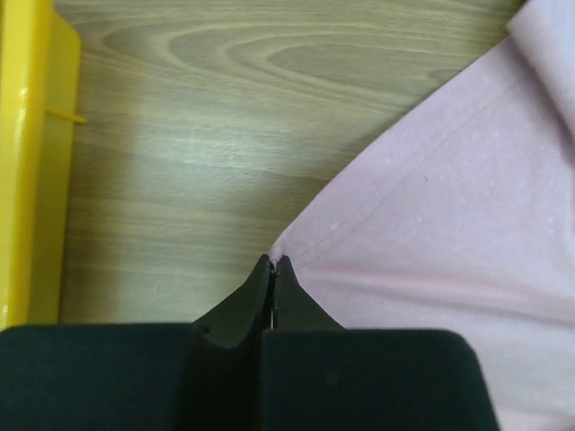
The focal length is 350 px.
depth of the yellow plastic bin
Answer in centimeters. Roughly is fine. 14
